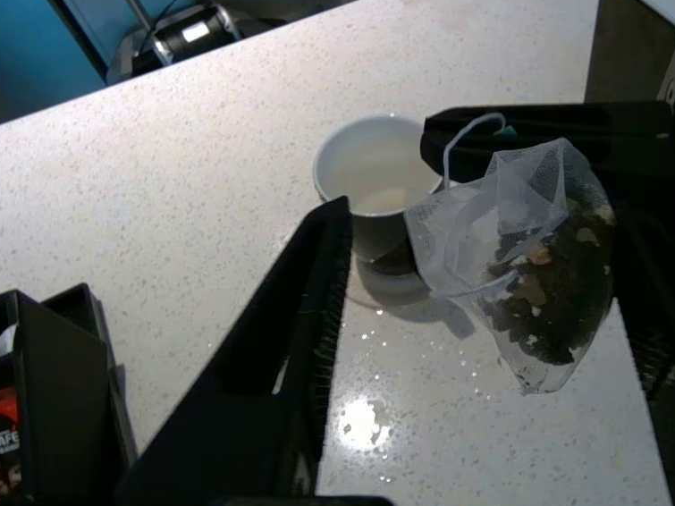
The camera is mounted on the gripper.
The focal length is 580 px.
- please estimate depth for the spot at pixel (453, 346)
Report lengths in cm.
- approximately 40.5 centimeters
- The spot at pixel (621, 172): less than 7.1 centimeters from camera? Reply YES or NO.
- NO
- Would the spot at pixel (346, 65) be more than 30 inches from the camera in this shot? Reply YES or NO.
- NO
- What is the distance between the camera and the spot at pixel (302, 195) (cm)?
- approximately 51.1 centimeters
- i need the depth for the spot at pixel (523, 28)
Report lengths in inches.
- approximately 22.7 inches
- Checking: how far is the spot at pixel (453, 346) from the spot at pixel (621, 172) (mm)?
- approximately 268 millimeters
